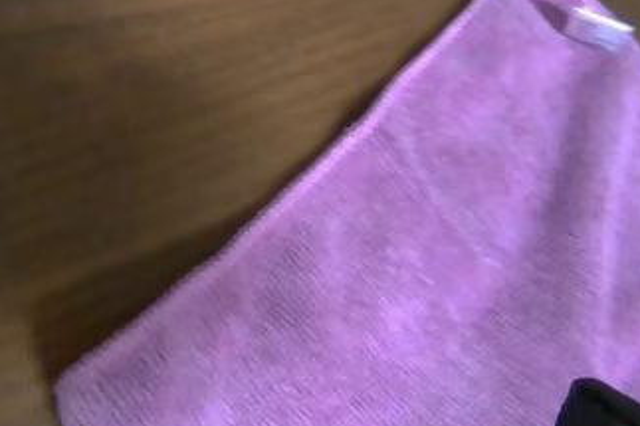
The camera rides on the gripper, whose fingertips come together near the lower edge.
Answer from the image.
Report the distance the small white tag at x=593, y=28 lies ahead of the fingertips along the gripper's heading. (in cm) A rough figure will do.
19 cm
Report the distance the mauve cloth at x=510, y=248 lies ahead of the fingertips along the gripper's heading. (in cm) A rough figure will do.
12 cm
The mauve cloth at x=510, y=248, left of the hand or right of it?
Right
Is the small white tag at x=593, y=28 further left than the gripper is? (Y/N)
N
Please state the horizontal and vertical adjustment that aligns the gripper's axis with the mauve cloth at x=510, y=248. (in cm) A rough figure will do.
9 cm right / 5 cm down
